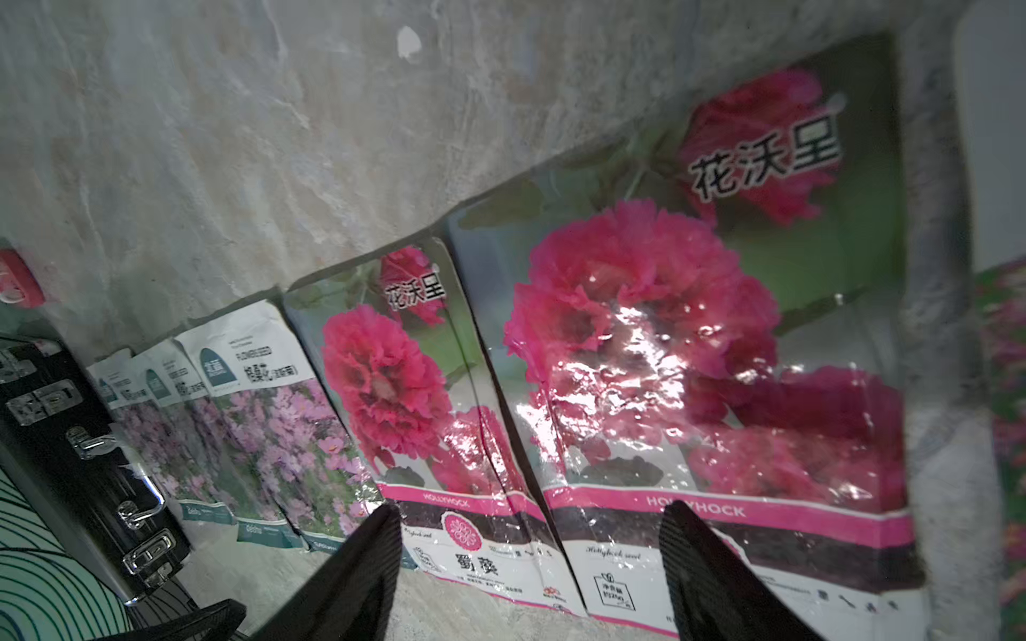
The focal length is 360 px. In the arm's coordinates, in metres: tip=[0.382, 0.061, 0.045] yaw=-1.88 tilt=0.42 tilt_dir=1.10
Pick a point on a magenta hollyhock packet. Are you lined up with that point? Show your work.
Magenta hollyhock packet: pixel (382, 323)
Going straight down, the gripper lands at: (570, 426)
Offset right in the image ≈ -0.083 m
Offset up in the image ≈ 0.023 m
Image right, in the arm's axes = (cos(yaw), sin(yaw)) = (cos(-1.88), sin(-1.88)) = (-0.304, -0.953)
Image up, in the arm's axes = (-sin(yaw), cos(yaw)) = (0.953, -0.304)
Move = offset right × image right + offset up × image up = -0.083 × (-0.304, -0.953) + 0.023 × (0.953, -0.304) = (0.047, 0.072) m
Target = tip + move = (0.382, 0.061) + (0.047, 0.072) = (0.429, 0.133) m
Distance to move = √(0.047² + 0.072²) = 0.086 m
Lined up (within 0.02 m)? 0.086 ≥ 0.02, so no
